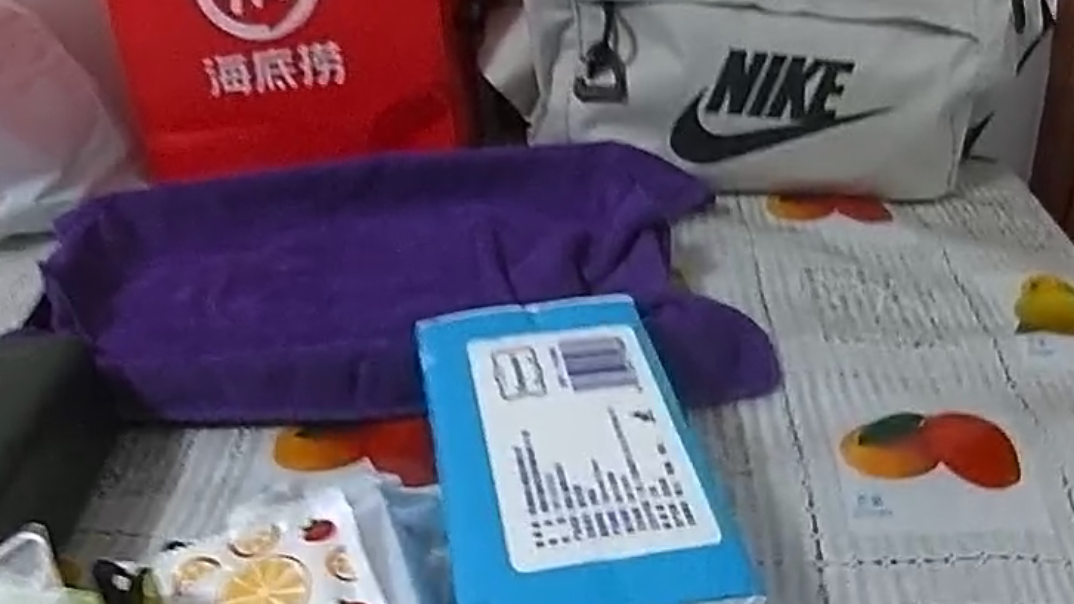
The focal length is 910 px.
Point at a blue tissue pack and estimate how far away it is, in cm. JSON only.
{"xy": [581, 492], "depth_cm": 28.3}
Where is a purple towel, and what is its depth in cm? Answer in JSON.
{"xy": [325, 296], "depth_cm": 49.3}
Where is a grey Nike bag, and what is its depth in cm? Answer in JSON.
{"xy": [765, 56], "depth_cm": 49.6}
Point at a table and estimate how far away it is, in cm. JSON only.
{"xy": [958, 457], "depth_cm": 35.5}
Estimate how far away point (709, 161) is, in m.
0.536
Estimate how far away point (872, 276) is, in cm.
47.4
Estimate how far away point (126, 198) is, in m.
0.556
